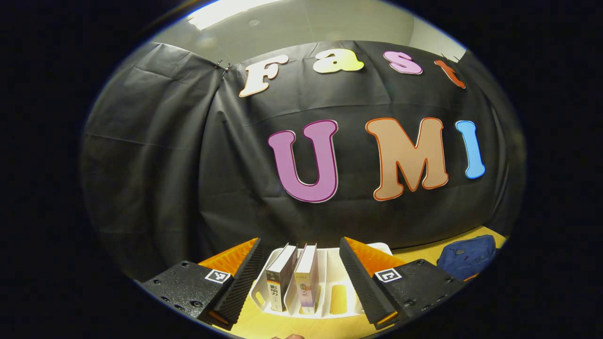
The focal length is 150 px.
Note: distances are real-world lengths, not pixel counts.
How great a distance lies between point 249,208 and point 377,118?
0.66m

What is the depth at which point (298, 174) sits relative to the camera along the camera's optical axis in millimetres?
560

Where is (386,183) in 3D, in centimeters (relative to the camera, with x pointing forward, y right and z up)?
(43.7, 27.3, -4.2)

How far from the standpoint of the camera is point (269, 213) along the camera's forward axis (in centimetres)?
63.0

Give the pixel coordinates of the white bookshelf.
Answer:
[337, 292]

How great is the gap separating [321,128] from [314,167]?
160 millimetres

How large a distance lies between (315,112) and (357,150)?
0.23 meters

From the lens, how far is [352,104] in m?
0.48

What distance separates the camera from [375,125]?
424 millimetres

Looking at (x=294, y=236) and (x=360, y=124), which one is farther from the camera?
(x=294, y=236)

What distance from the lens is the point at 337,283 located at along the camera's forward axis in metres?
0.35

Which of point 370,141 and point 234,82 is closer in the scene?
point 370,141

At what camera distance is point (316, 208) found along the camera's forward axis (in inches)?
21.49

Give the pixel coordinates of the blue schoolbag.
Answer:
(466, 256)

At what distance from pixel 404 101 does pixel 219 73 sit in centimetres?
114.5

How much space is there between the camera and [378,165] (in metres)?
0.44

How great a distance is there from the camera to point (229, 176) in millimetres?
609

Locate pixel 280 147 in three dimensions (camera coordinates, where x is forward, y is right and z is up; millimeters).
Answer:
(584, -86, 109)

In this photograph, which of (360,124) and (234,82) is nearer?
(360,124)
